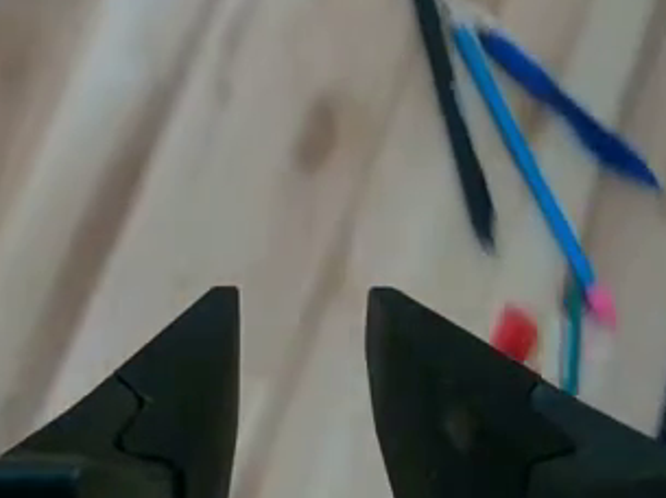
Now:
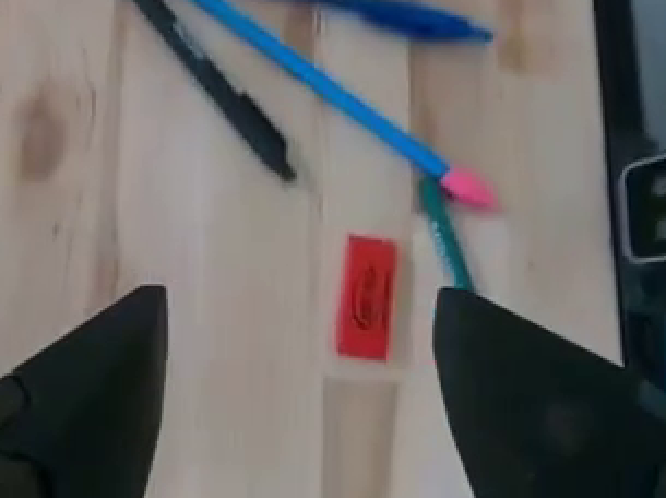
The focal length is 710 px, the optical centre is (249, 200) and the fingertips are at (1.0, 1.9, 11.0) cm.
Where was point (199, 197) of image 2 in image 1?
[417, 232]
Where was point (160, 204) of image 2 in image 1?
[388, 227]
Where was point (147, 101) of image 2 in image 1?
[406, 137]
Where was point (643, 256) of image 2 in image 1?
out of view
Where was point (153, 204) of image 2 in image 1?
[384, 225]
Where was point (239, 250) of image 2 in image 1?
[430, 286]
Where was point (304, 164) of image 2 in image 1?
[499, 235]
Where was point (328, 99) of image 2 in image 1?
[531, 187]
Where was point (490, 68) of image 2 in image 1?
[647, 207]
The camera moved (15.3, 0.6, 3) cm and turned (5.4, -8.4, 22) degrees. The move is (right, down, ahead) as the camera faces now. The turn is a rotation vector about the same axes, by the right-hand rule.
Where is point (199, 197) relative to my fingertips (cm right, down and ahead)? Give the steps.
In image 1: (417, 232)
Lens distortion: small
Without the rotation = (417, 232) rotated by (-5.4, 8.4, -22) degrees = (543, 212)
Disparity in x = 543 - 199 = 344 px
Pixels from centre = 543 - 249 = 294 px
Depth = (focal length * move right - pixels from centre * move ahead) / disparity = (710 * 15.3 - 294 * 3) / 344 = (10863 - 882) / 344 = 9981 / 344 = 29.0 cm
Right of the camera = (x - centre x) * depth / focal length = (199 - 249) * 29.0 / 710 = -2.0 cm
Down from the camera = (y - centre y) * depth / focal length = (197 - 200) * 29.0 / 710 = -0.1 cm
From the fingertips = (right, down, depth) - fingertips = (-2.0, -0.1, 29.0) - (1.0, 1.9, 11.0) = (-3.0, -2.0, 18.0) cm
Between the fingers? no
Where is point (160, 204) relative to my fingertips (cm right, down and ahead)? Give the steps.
In image 1: (388, 227)
Lens distortion: small
Without the rotation = (388, 227) rotated by (-5.4, 8.4, -22) degrees = (512, 218)
Disparity in x = 512 - 160 = 352 px
Pixels from centre = 512 - 249 = 263 px
Depth = (focal length * move right - pixels from centre * move ahead) / disparity = (710 * 15.3 - 263 * 3) / 352 = (10863 - 789) / 352 = 10074 / 352 = 28.6 cm
Right of the camera = (x - centre x) * depth / focal length = (160 - 249) * 28.6 / 710 = -3.6 cm
Down from the camera = (y - centre y) * depth / focal length = (204 - 200) * 28.6 / 710 = 0.2 cm
From the fingertips = (right, down, depth) - fingertips = (-3.6, 0.2, 28.6) - (1.0, 1.9, 11.0) = (-4.6, -1.7, 17.6) cm
Between the fingers? no
